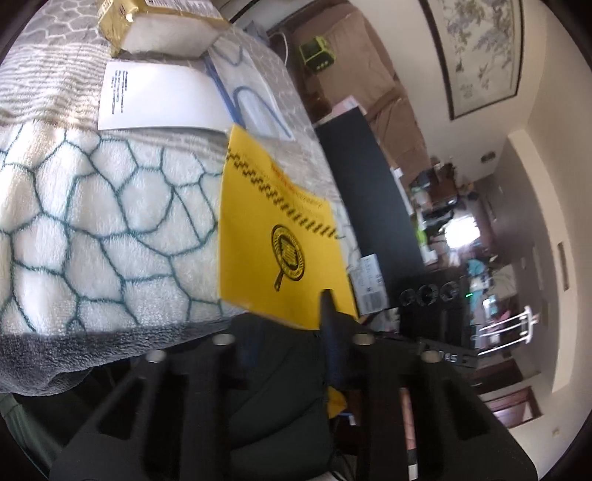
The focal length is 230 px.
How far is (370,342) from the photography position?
7.8cm

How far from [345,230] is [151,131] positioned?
22.1cm

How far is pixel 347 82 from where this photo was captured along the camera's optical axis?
2.725ft

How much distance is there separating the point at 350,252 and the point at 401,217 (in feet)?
0.364

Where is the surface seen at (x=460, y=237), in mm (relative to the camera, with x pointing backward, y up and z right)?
(-3571, 15, 3202)

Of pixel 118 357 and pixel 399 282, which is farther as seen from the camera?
pixel 399 282

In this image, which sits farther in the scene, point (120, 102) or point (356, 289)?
point (356, 289)

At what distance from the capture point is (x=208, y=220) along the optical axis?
0.389 feet

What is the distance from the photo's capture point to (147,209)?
0.299 feet

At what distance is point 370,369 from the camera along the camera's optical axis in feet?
0.207

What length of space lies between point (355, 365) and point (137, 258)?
97mm

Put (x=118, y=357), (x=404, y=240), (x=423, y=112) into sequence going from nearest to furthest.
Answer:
1. (x=118, y=357)
2. (x=404, y=240)
3. (x=423, y=112)

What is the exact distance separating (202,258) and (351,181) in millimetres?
286

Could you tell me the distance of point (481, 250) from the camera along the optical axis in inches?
91.70

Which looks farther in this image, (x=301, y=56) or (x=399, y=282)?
(x=301, y=56)

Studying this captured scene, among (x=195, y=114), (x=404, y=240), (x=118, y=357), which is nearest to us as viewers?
(x=118, y=357)

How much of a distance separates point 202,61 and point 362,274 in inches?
13.27

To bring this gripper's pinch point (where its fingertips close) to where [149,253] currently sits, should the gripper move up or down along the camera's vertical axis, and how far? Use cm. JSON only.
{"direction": "up", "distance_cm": 2.8}

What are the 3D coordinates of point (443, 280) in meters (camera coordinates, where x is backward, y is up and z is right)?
(-0.197, -0.043, 0.154)

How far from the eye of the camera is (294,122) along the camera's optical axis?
259 mm

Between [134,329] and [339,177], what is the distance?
0.340 m

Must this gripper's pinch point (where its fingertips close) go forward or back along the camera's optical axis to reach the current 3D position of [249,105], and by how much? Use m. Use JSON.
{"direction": "forward", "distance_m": 0.059}

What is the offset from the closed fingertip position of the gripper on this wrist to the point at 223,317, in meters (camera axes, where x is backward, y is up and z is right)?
(0.024, -0.005, -0.035)

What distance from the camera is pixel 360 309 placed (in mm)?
328

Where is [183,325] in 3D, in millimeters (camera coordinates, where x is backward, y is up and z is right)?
(-88, -38, -49)

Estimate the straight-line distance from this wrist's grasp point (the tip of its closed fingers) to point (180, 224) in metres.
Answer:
0.075

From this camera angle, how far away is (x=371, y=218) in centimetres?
32.2
